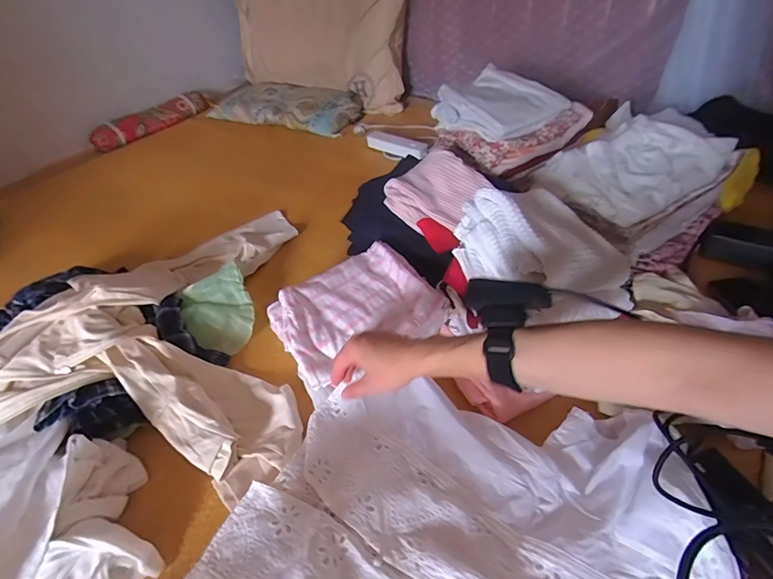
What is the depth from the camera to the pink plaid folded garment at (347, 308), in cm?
58.4
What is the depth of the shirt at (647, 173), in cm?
66.0
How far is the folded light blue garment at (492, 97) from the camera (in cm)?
79.4
